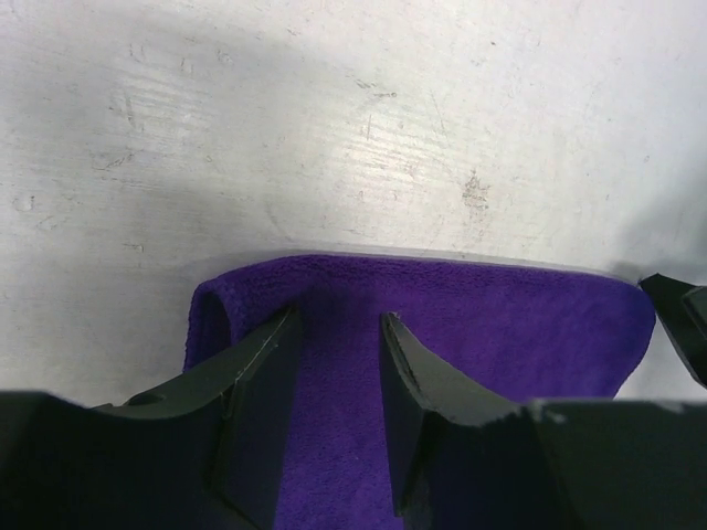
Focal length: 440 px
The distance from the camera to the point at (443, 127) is 16.4 centimeters.
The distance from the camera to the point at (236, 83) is 12.0 centimeters.
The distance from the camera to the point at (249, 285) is 13.3 centimeters.
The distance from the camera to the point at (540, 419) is 3.2 centimeters.
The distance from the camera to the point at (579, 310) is 25.5 centimeters.
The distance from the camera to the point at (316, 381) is 16.7 centimeters.
